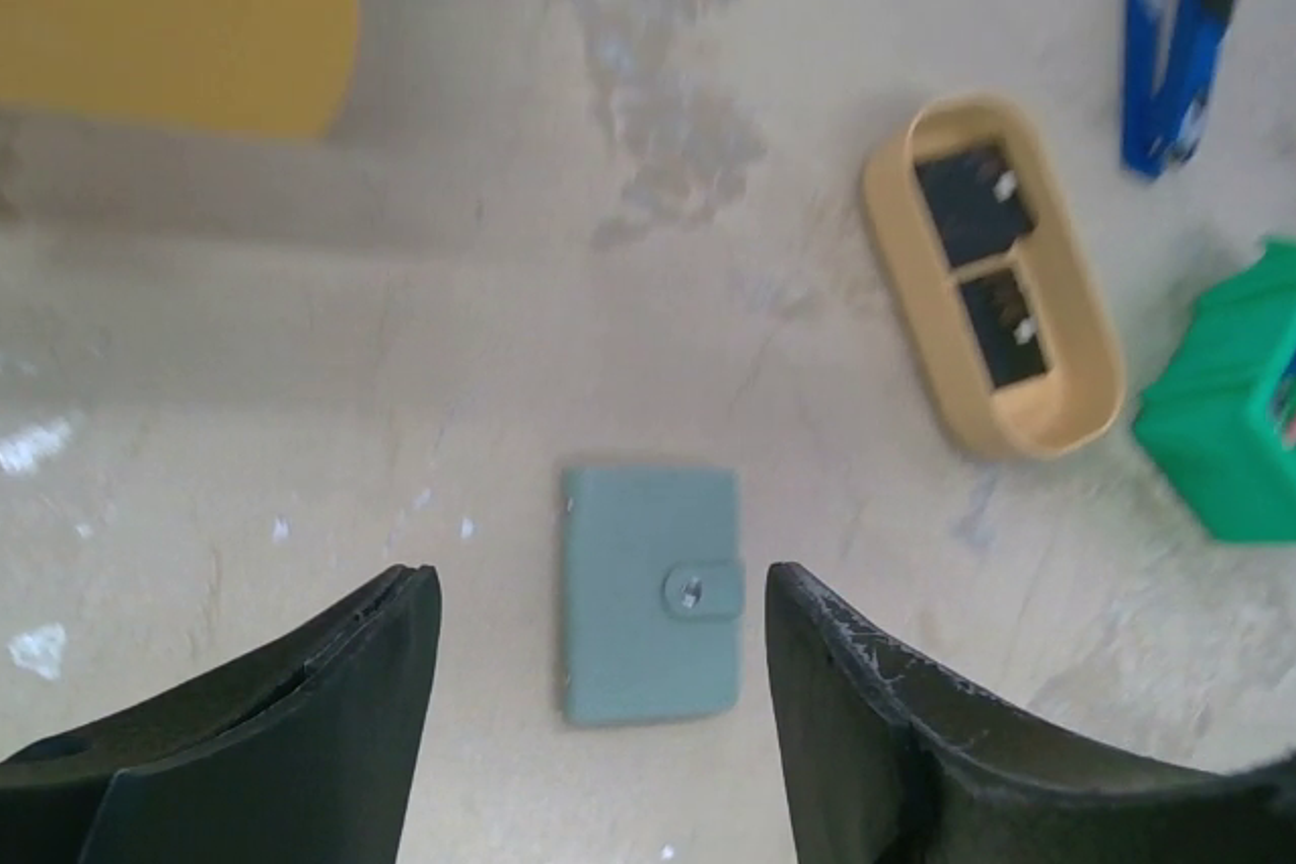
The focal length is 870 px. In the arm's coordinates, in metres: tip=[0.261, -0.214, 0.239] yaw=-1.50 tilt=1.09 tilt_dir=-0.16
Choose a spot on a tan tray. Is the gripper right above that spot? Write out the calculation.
Tan tray: pixel (994, 414)
Spot straight below the gripper: (401, 609)
Gap right in the image ~ 0.268 m
Gap up in the image ~ 0.095 m
Image right, in the arm's axes = (cos(yaw), sin(yaw)) = (cos(-1.50), sin(-1.50)) = (0.071, -0.997)
Image up, in the arm's axes = (-sin(yaw), cos(yaw)) = (0.997, 0.071)
Move = gap right * image right + gap up * image up = 0.268 * (0.071, -0.997) + 0.095 * (0.997, 0.071) = (0.114, -0.260) m
Target = tip + move = (0.261, -0.214) + (0.114, -0.260) = (0.375, -0.474) m
Distance to move = sqrt(0.114**2 + (-0.260)**2) = 0.284 m
Lined up (within 0.02 m)? 0.284 >= 0.02, so no
